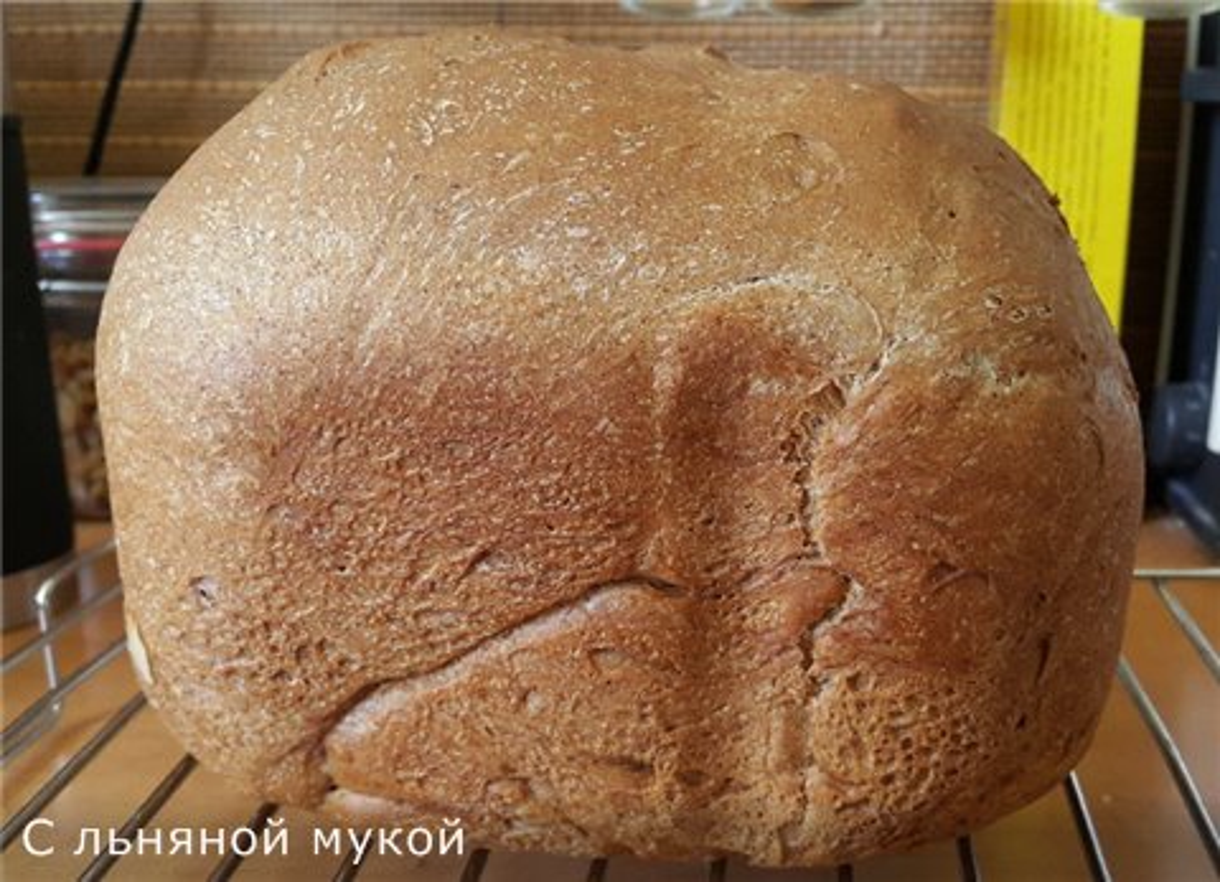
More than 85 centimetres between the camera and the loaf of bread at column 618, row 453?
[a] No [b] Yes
a
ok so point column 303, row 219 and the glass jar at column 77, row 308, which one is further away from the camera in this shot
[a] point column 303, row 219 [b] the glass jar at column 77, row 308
b
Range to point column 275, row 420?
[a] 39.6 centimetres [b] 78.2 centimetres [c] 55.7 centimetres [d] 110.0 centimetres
a
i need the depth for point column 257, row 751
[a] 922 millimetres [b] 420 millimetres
b
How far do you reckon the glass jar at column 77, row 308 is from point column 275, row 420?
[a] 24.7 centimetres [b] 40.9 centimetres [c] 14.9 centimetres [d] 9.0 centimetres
a
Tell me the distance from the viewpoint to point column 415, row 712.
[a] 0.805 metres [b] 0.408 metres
b
